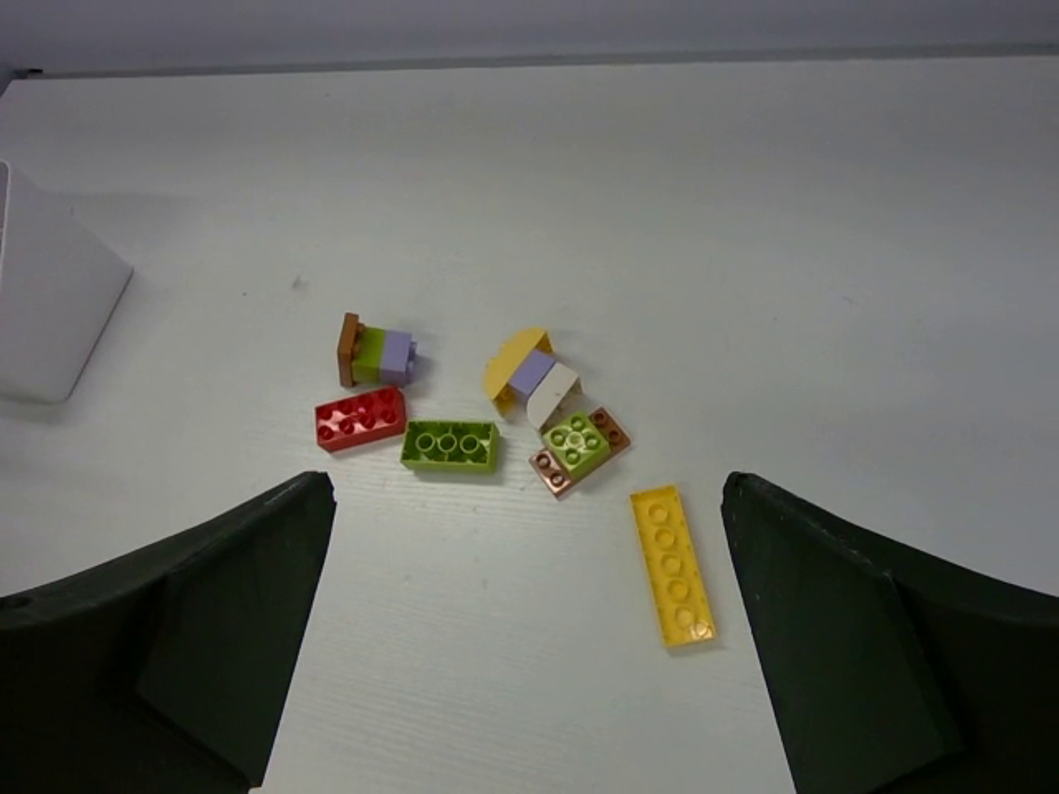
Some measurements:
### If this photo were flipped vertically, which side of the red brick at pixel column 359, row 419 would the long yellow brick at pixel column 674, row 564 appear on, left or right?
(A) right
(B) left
A

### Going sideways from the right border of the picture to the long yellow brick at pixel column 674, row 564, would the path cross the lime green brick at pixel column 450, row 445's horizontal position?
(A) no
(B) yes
A

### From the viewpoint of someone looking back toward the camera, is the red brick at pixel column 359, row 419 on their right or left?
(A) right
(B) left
A

